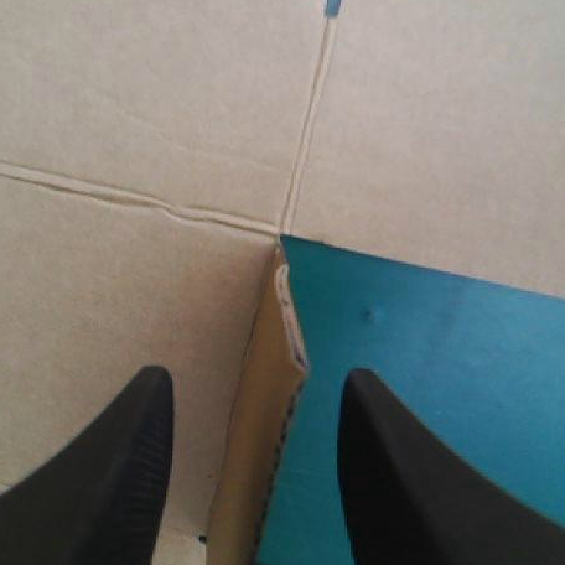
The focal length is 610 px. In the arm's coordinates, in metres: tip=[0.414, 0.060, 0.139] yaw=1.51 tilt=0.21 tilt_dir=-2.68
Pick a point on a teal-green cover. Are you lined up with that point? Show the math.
Teal-green cover: pixel (527, 379)
Going straight down, the gripper lands at: (273, 332)
Gap right in the image: about 0.073 m
Gap up in the image: about -0.013 m
Image right, in the arm's axes = (cos(yaw), sin(yaw)) = (cos(1.51), sin(1.51)) = (0.061, 0.998)
Image up, in the arm's axes = (-sin(yaw), cos(yaw)) = (-0.998, 0.061)
Move = gap right * image right + gap up * image up = 0.073 * (0.061, 0.998) + (-0.013) * (-0.998, 0.061) = (0.017, 0.072) m
New position = tip + move = (0.414, 0.060) + (0.017, 0.072) = (0.431, 0.132) m
Length of the move = sqrt(0.017^2 + 0.072^2) = 0.074 m
Lined up (within 0.02 m)? 0.074 >= 0.02, so no
